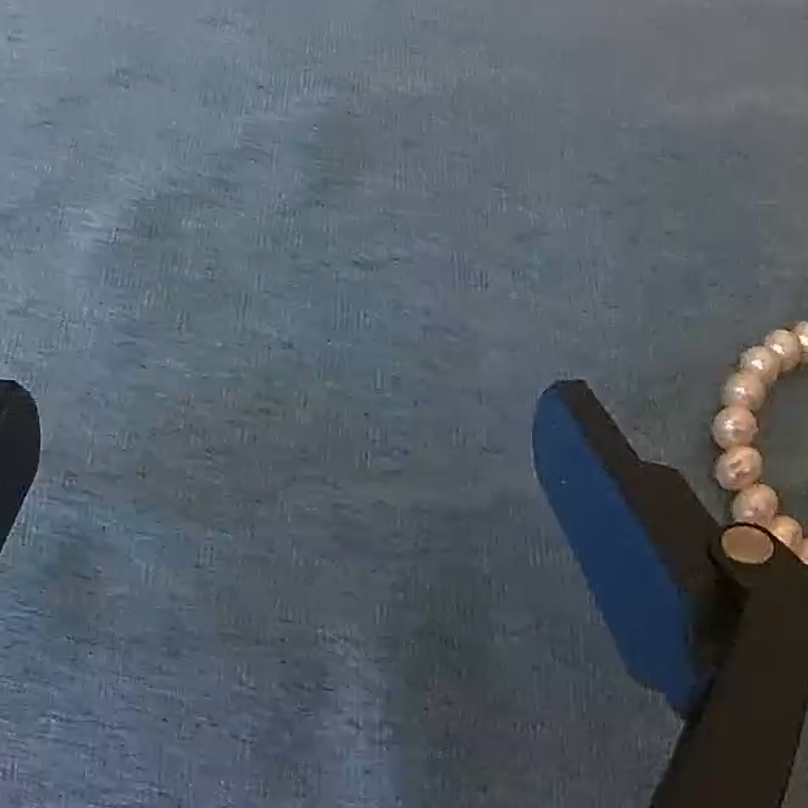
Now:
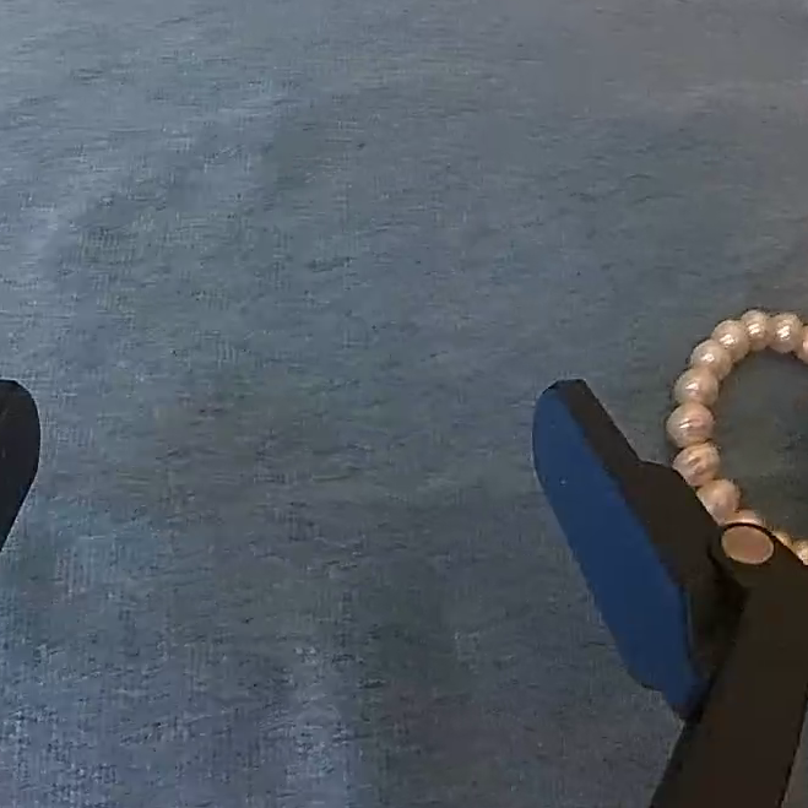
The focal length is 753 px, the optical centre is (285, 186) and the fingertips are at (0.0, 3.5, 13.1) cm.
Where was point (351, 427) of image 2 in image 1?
[392, 429]
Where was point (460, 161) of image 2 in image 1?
[499, 164]
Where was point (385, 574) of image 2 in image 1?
[427, 577]
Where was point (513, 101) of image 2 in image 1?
[551, 104]
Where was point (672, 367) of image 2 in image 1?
[711, 372]
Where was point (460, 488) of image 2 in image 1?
[500, 492]
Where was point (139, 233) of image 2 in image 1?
[183, 232]
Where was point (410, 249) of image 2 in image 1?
[451, 252]
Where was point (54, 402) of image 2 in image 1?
[99, 400]
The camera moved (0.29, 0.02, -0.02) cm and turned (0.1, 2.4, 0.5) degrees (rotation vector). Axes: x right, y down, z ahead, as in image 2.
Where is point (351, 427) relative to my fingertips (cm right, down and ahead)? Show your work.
Match in image 1: (392, 429)
Lens distortion: too large to triangulate
Estimated depth: about 13.8 cm
Right of the camera: about 1.3 cm
Down from the camera: about 4.6 cm
From the fingertips = (right, down, depth) - fingertips = (1.3, 4.6, 13.8) - (0.0, 3.5, 13.1) = (1.3, 1.1, 0.7) cm
Would closing now pinch that exact spot? maybe
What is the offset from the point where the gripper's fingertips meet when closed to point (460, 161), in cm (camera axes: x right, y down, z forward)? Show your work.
Match in image 1: (499, 164)
Lens distortion: small
Without the rotation = (499, 164) rotated by (-0.1, -2.4, -0.5) degrees = (465, 164)
Disparity in x = 465 - 460 = 5 px, too small to triangulate
Estimated depth: about 17.9 cm
Right of the camera = (x - centre x) * depth / focal length = (460 - 285) * 17.9 / 753 = 4.2 cm
Down from the camera = (y - centre y) * depth / focal length = (161 - 186) * 17.9 / 753 = -0.6 cm
From the fingertips = (right, down, depth) - fingertips = (4.2, -0.6, 17.9) - (0.0, 3.5, 13.1) = (4.2, -4.1, 4.8) cm
Would closing now pinch that exact spot? no
